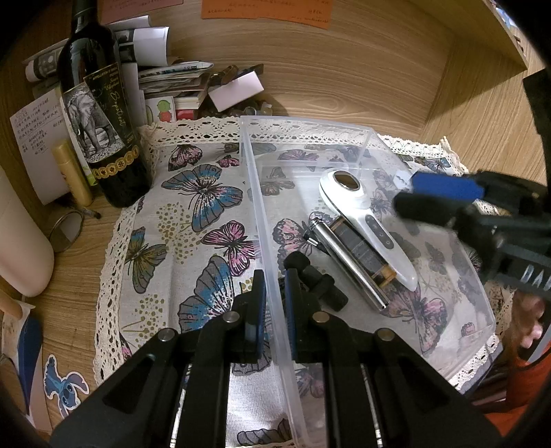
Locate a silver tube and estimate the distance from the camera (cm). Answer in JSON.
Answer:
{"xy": [347, 265], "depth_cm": 17.0}

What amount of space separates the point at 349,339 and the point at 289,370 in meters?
0.033

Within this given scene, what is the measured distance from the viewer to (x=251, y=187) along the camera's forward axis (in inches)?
5.21

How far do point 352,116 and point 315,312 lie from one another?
16.59 inches

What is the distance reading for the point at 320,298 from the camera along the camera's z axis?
0.506ft

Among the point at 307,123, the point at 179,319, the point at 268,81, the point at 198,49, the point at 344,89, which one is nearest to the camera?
the point at 179,319

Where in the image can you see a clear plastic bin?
(261, 214)

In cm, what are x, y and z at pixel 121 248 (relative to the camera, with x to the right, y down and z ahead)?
(-15.4, 2.6, 17.0)

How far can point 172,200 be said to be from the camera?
8.28 inches

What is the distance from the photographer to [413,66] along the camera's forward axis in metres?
0.287

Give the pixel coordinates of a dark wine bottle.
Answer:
(100, 138)

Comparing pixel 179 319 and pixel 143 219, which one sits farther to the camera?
pixel 143 219

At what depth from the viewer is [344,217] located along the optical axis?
0.197 meters

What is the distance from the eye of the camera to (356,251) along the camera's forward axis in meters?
0.179

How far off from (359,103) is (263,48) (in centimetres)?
22.2

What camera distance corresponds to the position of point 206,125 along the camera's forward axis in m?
0.243

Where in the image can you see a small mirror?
[65, 231]

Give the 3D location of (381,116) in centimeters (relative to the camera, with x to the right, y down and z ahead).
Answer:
(23.5, -23.6, 38.7)

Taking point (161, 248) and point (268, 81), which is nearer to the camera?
point (161, 248)

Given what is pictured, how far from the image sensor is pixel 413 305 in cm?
16.2
